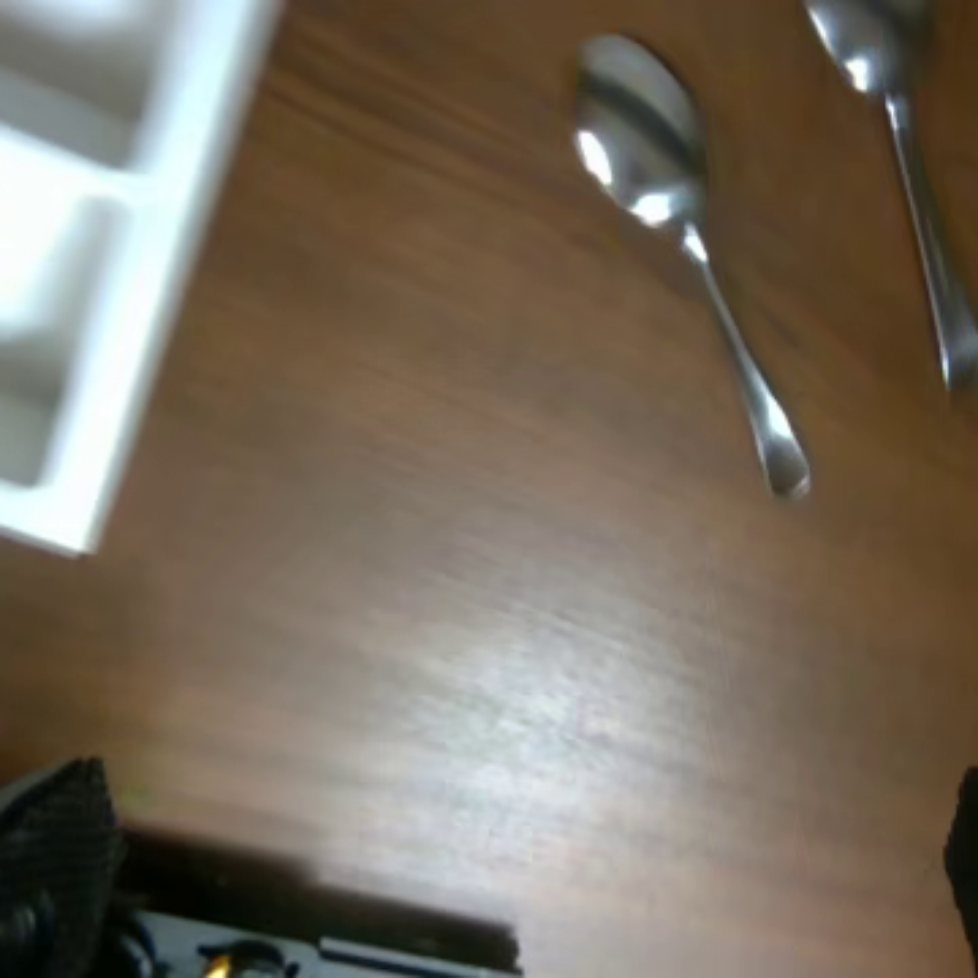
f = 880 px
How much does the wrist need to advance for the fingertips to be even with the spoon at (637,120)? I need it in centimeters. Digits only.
26.6
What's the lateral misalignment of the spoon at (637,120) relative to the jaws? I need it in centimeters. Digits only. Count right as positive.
+3.8
